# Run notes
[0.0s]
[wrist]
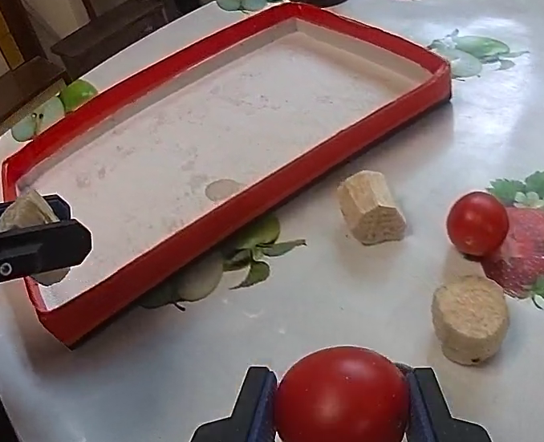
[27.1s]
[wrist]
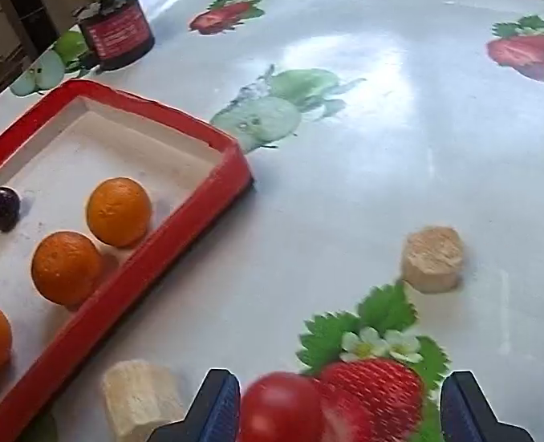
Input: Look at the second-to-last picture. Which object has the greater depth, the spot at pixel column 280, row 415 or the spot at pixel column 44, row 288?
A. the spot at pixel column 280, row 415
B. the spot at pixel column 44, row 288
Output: B
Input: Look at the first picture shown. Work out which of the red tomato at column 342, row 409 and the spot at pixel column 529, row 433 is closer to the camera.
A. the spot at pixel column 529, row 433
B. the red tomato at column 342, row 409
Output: B
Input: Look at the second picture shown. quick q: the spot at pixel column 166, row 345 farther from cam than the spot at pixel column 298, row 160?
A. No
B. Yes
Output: A
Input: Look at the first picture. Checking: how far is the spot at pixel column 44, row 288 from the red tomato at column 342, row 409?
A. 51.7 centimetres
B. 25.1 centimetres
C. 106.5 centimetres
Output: B
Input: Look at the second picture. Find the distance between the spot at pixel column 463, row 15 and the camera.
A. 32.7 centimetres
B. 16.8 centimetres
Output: A
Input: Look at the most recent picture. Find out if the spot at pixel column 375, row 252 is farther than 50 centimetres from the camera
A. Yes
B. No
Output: B
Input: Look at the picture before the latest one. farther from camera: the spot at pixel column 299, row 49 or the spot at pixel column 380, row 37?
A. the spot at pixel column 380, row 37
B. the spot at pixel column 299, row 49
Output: B
